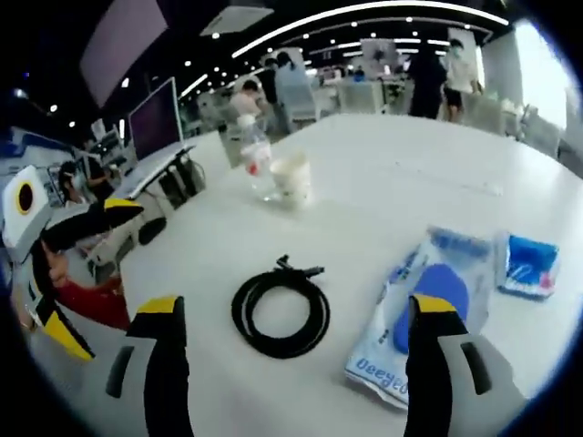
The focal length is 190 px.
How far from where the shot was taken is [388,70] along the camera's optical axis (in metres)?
2.112

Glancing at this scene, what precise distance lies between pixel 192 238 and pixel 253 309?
0.229 metres

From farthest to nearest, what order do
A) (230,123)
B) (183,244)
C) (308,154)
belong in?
(230,123), (308,154), (183,244)

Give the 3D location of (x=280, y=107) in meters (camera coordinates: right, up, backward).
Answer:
(-0.224, 1.592, -2.564)

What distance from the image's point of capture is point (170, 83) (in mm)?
400

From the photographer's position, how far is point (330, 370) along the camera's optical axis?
13.5cm

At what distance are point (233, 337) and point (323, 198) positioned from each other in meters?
0.270

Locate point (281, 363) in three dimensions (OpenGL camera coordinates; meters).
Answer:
(-0.014, -0.149, -0.150)

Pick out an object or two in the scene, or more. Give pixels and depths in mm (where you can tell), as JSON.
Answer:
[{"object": "pale cup", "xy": [293, 179], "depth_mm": 308}, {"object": "monitor", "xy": [154, 118], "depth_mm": 471}, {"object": "small blue pack", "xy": [530, 266]}, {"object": "red label", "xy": [257, 164], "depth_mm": 341}, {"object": "cable", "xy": [281, 309]}]

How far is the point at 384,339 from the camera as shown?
14.0 centimetres

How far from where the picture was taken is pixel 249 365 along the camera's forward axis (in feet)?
0.499

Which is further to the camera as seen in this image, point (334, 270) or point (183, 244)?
point (183, 244)

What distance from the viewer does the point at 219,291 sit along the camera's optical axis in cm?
23.9

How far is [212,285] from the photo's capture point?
0.250 m

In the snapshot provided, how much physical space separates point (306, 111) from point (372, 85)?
906 millimetres

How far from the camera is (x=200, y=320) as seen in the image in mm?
206

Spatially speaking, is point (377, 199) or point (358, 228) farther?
point (377, 199)

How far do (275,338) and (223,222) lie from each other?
0.859ft
